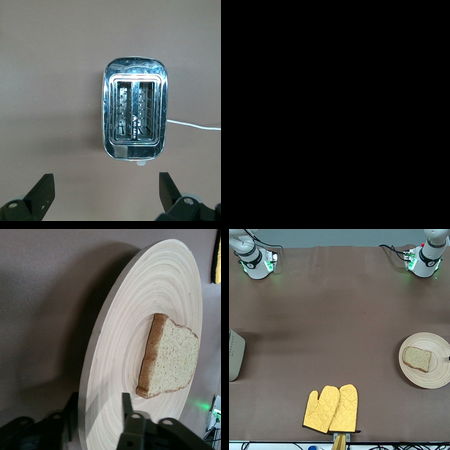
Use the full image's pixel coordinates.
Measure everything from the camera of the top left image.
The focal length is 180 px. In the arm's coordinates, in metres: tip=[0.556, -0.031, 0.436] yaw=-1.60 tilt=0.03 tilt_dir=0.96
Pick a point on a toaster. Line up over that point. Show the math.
Toaster: pixel (136, 113)
Where the gripper would land: (115, 125)
Gap right in the image ≈ 0.048 m
Gap up in the image ≈ 0.029 m
Image right, in the arm's axes = (cos(yaw), sin(yaw)) = (cos(-1.60), sin(-1.60)) = (-0.029, -1.000)
Image up, in the arm's axes = (-sin(yaw), cos(yaw)) = (1.000, -0.029)
Move = gap right * image right + gap up * image up = 0.048 * (-0.029, -1.000) + 0.029 * (1.000, -0.029) = (0.028, -0.049) m
Goal = tip + move = (0.556, -0.031) + (0.028, -0.049) = (0.584, -0.080) m
Distance to move = sqrt(0.028^2 + (-0.049)^2) = 0.056 m
Lined up before the move (within 0.02 m)? 0.056 >= 0.02, so no
